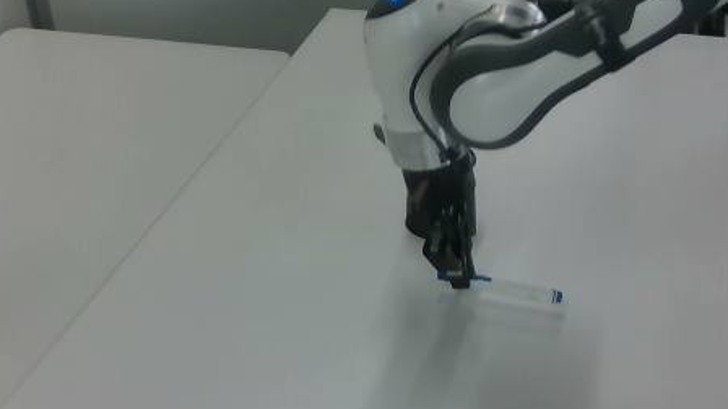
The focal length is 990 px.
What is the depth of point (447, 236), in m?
1.09
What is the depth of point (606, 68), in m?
0.85
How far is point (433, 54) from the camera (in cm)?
96.9
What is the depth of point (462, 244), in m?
1.11
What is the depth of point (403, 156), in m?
1.04
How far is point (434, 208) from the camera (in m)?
1.07
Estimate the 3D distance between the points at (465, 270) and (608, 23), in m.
0.37
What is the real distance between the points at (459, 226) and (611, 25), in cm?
31.7
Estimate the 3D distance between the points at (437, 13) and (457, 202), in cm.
21.0
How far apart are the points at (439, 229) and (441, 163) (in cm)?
8.5
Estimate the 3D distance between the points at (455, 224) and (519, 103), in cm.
24.2
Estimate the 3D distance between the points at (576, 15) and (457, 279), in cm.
37.8
